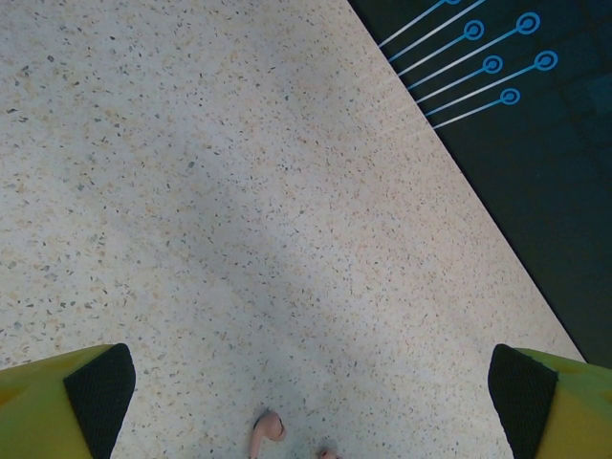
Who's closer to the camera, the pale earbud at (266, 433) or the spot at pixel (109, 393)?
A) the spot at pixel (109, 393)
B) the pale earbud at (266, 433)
A
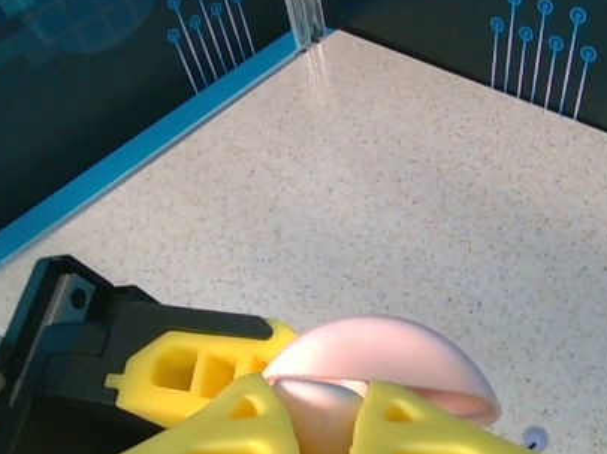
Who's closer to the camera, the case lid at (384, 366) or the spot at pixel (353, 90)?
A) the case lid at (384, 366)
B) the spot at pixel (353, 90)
A
